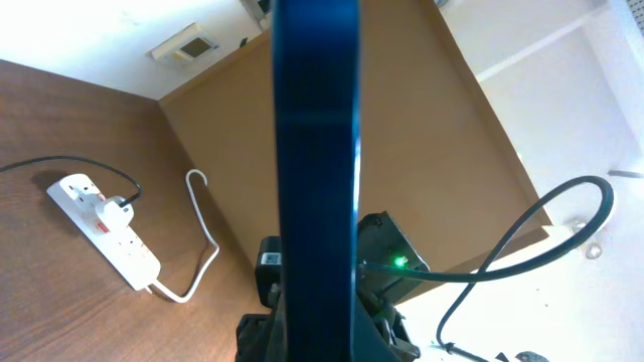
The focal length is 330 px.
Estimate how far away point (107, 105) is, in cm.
70.4
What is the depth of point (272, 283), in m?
0.192
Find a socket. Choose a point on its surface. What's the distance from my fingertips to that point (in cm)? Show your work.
Where the fingertips would meet: at (319, 297), depth ≈ 9.5 cm
Socket: at (74, 192), depth ≈ 48.0 cm
Ahead = object depth − fingertip depth = 48.0 − 9.5 = 38.5 cm
Right of the fingertips ≈ -36.7 cm
Down from the fingertips ≈ -1.8 cm
Total distance = √(ahead² + right² + down²) = √(38.5² + (-36.7)² + (-1.8)²) = 53.2 cm
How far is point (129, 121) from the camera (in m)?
0.751
